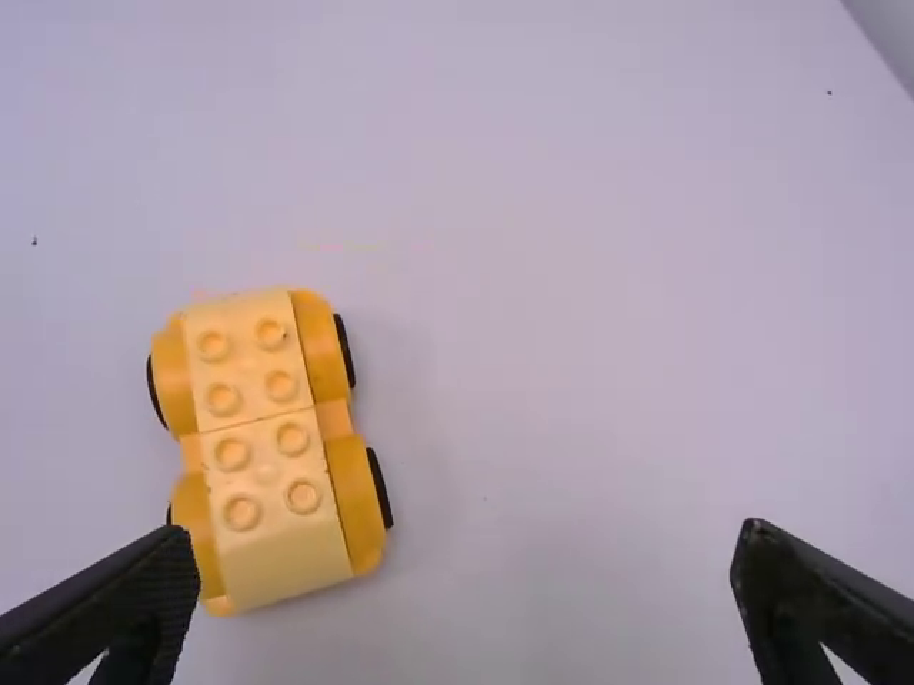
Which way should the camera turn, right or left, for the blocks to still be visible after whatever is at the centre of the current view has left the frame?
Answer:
left
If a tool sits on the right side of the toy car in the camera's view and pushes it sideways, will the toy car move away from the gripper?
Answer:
yes
